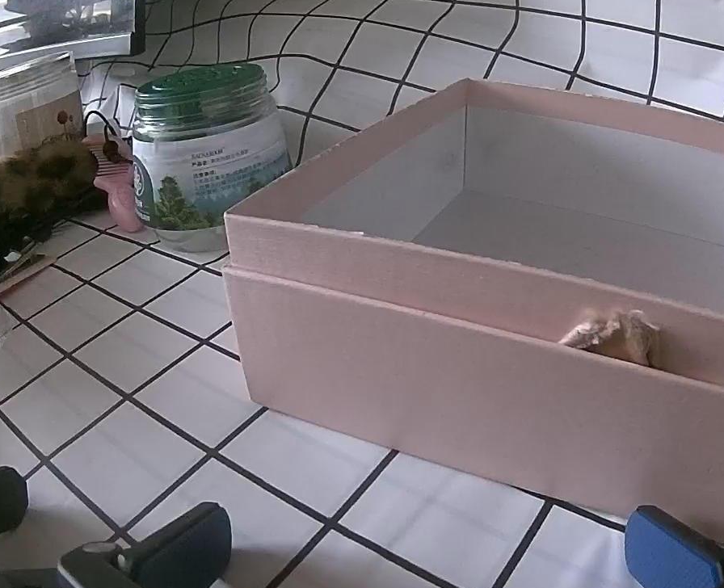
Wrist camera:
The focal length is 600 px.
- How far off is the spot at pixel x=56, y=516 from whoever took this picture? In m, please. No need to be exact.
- 0.16m
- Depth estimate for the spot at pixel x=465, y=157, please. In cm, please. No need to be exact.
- 32cm
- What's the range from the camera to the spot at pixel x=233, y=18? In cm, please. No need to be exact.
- 44cm
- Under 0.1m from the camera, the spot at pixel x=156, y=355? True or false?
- False
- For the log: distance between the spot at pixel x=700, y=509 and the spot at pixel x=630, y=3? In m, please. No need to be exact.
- 0.27m
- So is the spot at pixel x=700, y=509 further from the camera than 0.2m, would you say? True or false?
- False
